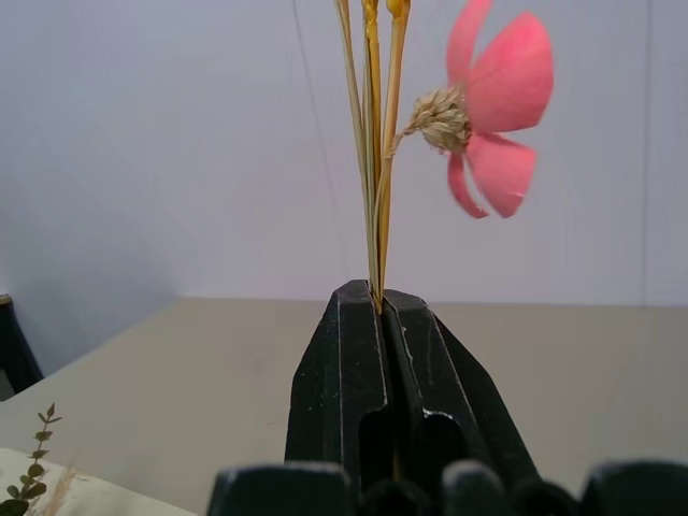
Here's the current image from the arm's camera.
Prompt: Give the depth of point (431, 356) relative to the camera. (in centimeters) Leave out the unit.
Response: 6.7

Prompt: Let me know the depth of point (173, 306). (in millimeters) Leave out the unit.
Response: 868

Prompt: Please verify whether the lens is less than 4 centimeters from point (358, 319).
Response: nope

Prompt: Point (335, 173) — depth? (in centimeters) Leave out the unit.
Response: 61.5

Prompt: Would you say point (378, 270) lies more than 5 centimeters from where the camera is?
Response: yep

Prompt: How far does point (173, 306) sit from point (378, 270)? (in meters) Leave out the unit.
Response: 0.861

